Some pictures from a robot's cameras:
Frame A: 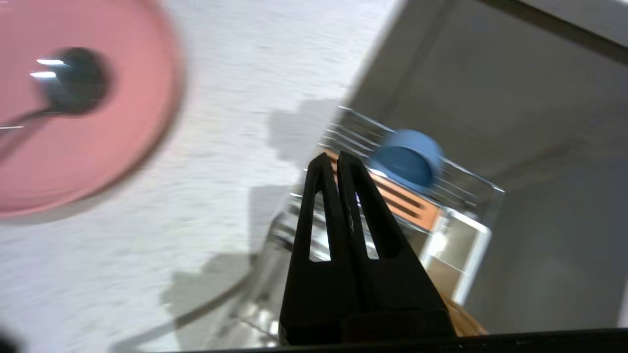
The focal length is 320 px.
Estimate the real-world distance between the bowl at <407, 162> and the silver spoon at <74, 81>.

Just about 43.4 centimeters.

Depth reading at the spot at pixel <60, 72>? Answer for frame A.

It's about 22.7 centimeters away.

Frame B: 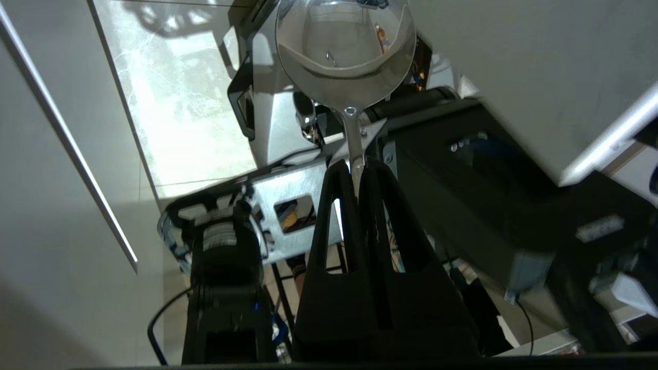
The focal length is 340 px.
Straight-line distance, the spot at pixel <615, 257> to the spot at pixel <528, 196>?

8.7 centimeters

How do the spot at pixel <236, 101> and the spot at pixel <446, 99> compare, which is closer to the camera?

The spot at pixel <446, 99> is closest.

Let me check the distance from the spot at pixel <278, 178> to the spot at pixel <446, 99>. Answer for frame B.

Roughly 28.5 centimeters in a straight line.

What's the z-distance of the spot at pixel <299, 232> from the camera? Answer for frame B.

About 49.3 centimeters.

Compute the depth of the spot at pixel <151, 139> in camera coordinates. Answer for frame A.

The camera is 23.6 centimeters from the spot at pixel <151, 139>.

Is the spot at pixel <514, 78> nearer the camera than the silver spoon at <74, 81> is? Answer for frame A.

No.

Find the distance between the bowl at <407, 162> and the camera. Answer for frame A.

I'd say 51.3 centimeters.

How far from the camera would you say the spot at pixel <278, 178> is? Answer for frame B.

I'd say 43.4 centimeters.

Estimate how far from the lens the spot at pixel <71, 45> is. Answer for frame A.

Maybe 25.9 centimeters.

